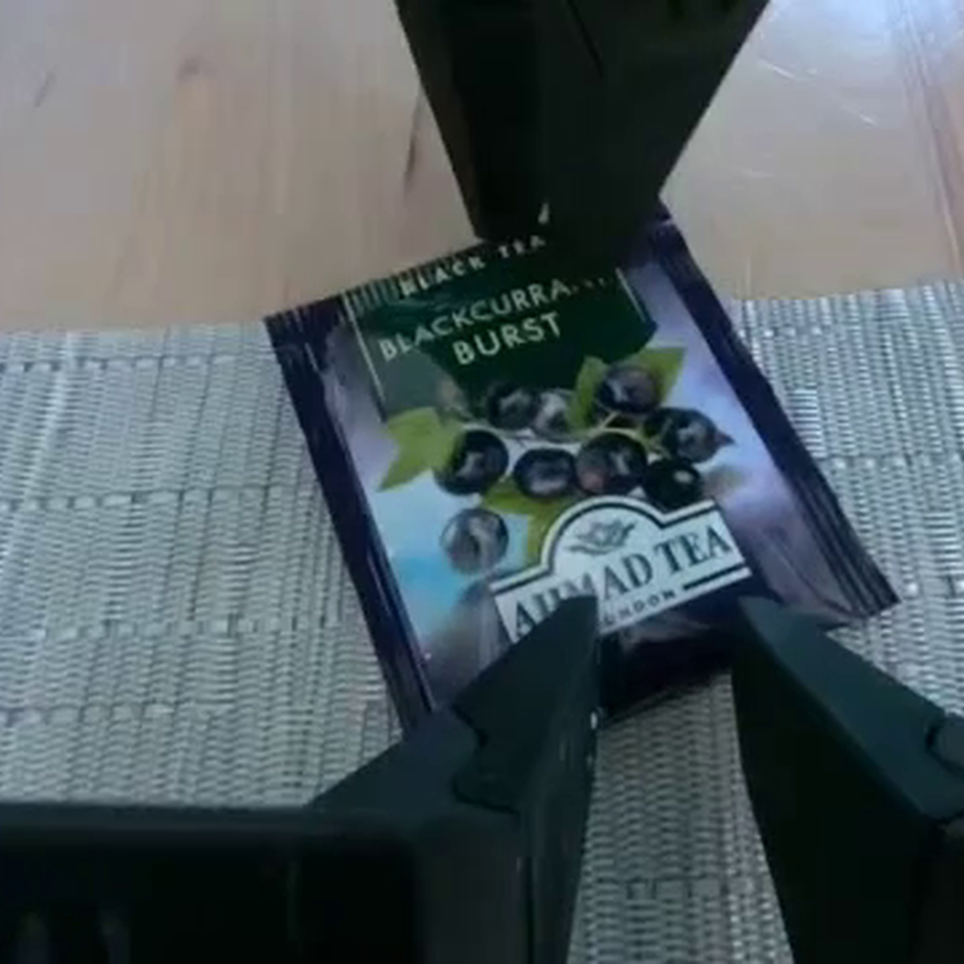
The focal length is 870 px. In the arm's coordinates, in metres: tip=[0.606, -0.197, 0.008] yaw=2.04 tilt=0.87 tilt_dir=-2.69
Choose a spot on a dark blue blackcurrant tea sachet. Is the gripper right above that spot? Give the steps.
Dark blue blackcurrant tea sachet: at (560, 456)
Where the gripper would land: (647, 642)
Offset right in the image ≈ -0.011 m
Offset up in the image ≈ 0.026 m
Image right, in the arm's axes = (cos(yaw), sin(yaw)) = (cos(2.04), sin(2.04)) = (-0.452, 0.892)
Image up, in the arm's axes = (-sin(yaw), cos(yaw)) = (-0.892, -0.452)
Move = offset right × image right + offset up × image up = -0.011 × (-0.452, 0.892) + 0.026 × (-0.892, -0.452) = (-0.018, -0.022) m
New position = tip + move = (0.606, -0.197) + (-0.018, -0.022) = (0.588, -0.219) m
Distance to move = √((-0.018)² + (-0.022)²) = 0.028 m
Lined up (within 0.02 m)? 0.028 ≥ 0.02, so no
